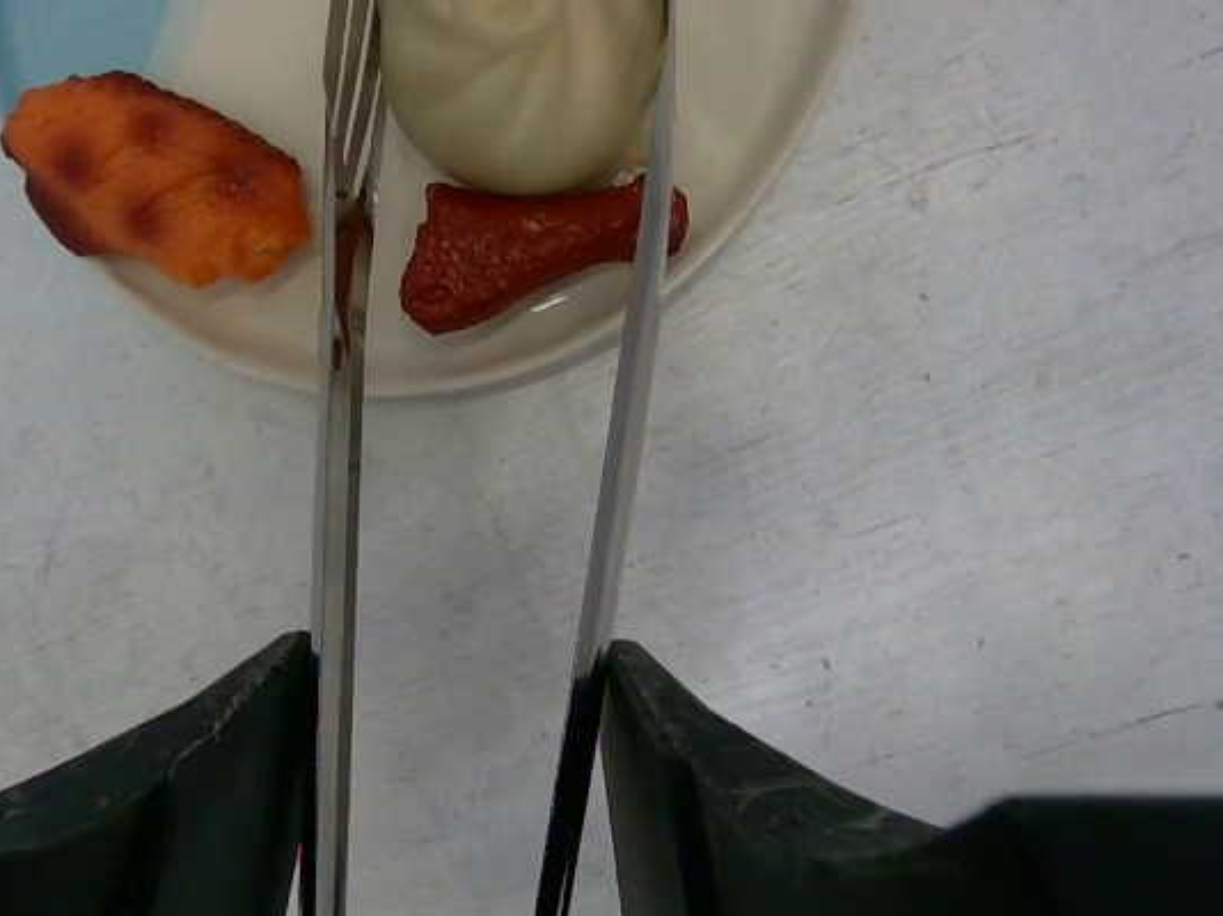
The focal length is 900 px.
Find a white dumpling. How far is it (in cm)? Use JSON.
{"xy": [521, 81], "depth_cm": 16.8}
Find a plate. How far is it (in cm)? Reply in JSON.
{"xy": [750, 115], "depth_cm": 19.3}
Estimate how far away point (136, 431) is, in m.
0.24
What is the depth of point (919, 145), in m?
0.19
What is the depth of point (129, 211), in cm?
20.0
